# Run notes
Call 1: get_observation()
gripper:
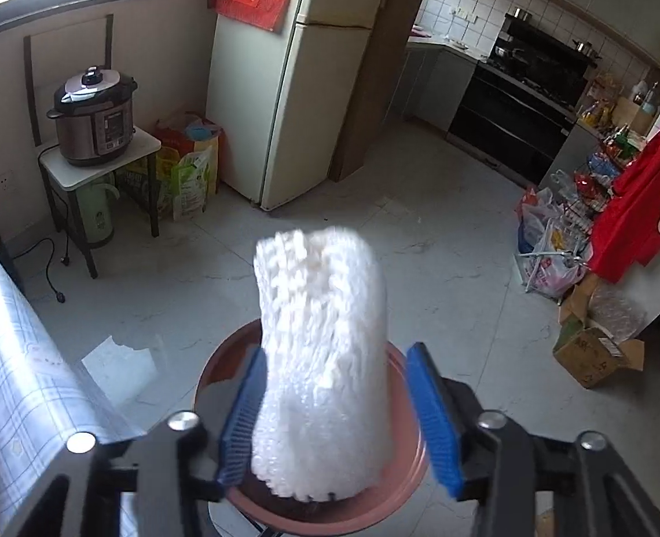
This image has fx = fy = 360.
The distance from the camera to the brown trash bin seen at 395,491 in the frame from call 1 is 0.31 m.
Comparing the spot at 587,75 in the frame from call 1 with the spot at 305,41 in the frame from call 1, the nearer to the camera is the spot at 305,41 in the frame from call 1.
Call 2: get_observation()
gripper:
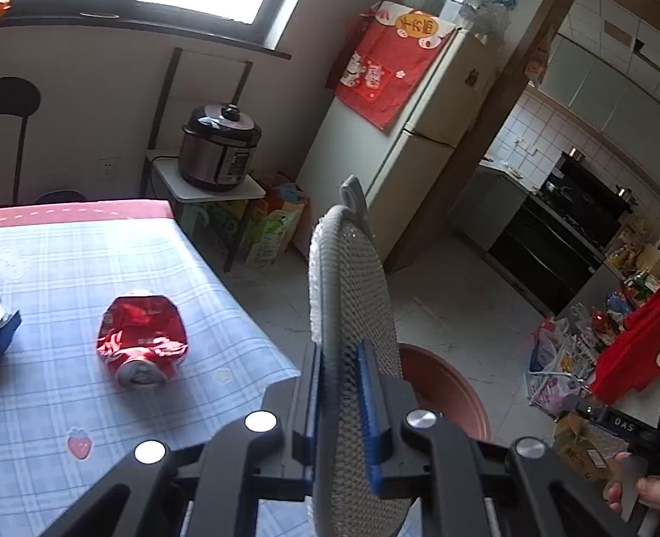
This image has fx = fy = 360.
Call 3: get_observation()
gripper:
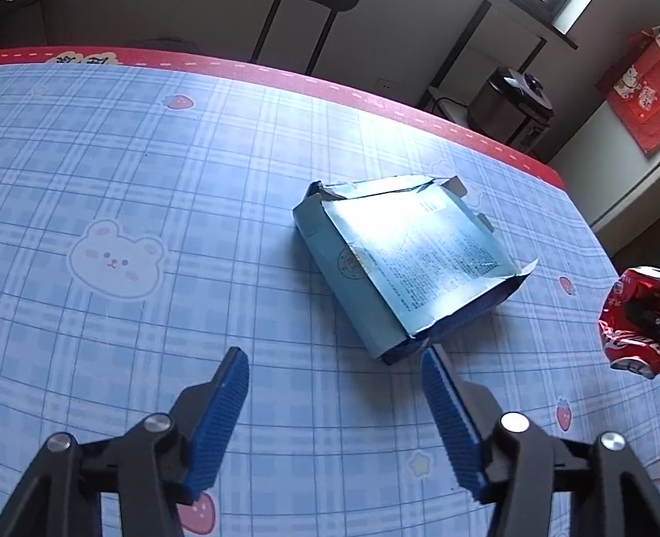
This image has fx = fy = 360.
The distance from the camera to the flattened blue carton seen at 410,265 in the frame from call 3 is 0.23 m.
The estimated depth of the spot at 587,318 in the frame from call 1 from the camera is 1.38 m.
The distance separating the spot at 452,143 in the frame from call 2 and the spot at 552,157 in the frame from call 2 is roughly 2.14 m.
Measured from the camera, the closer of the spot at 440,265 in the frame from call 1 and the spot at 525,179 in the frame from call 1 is the spot at 440,265 in the frame from call 1.
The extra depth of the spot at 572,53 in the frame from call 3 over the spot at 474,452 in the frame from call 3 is 1.01 m.
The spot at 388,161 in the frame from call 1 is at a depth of 2.25 m.
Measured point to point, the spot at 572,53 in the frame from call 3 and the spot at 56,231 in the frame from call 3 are 1.78 m apart.
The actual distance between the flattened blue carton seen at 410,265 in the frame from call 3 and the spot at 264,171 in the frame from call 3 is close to 0.13 m.
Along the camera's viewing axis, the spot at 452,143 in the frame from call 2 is 1.62 m out.
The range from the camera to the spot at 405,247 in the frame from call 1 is 1.69 m.
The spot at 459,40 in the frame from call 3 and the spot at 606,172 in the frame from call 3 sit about 0.88 m from each other.
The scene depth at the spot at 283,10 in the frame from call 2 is 1.26 m.
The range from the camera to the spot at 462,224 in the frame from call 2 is 3.23 m.
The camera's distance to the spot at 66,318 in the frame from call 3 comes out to 0.16 m.
